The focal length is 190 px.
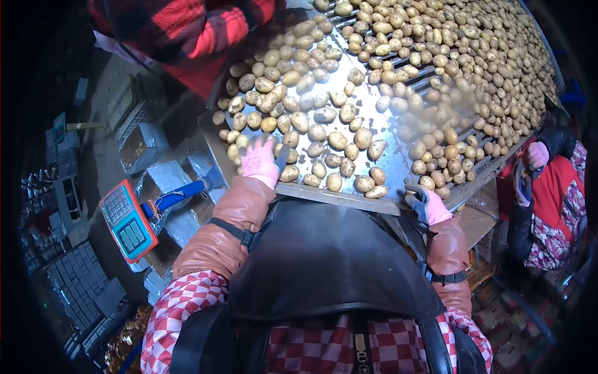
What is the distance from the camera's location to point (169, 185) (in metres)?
0.848

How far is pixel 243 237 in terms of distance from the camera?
376 mm

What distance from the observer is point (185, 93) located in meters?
1.357

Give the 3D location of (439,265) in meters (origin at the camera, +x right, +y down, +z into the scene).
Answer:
(0.271, 0.165, 0.315)

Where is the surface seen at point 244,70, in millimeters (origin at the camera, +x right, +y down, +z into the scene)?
(-198, -346, 464)

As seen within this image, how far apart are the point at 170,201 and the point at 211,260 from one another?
561 mm

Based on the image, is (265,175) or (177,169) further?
(177,169)

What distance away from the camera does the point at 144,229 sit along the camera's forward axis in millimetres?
439

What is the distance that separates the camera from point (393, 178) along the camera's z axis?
0.552 meters

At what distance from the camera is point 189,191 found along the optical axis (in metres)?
0.802

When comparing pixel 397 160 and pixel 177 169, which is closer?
pixel 397 160

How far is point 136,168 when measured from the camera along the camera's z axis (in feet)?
4.054

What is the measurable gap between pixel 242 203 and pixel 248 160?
0.130m

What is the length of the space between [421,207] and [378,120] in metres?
0.275

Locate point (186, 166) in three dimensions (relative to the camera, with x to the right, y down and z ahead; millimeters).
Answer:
(-926, -153, 1195)

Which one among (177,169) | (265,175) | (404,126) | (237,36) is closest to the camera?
(237,36)

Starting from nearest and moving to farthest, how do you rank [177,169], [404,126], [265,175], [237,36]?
[237,36]
[265,175]
[404,126]
[177,169]

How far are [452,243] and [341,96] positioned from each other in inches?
17.66

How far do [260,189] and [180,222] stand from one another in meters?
0.974

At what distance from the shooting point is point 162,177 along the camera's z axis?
0.823 meters

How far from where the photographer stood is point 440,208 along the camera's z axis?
370 millimetres

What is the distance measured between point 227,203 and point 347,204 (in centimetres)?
30.4
